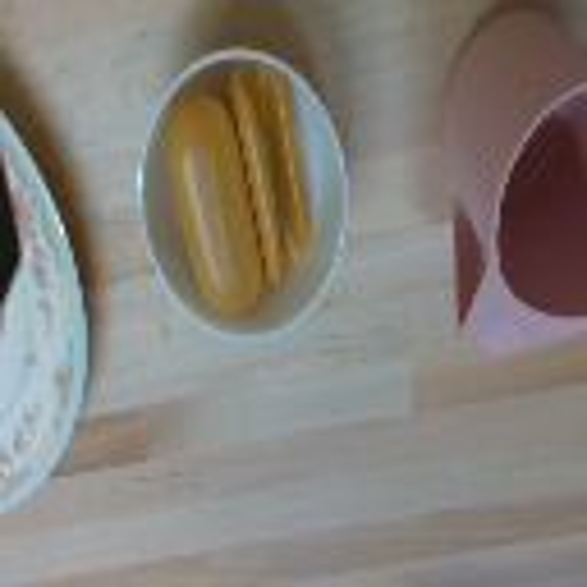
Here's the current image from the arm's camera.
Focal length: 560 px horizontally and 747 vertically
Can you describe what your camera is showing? A white bowl holding orange-brown, plastic-looking pieces sits on a light wooden surface, between a floral-patterned plate on the left and a pink cup-like object on the right.
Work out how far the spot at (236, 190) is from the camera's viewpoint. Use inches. 12.2 inches
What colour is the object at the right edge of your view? Pink
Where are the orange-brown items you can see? Inside the white oval bowl
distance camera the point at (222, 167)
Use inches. 12.0 inches
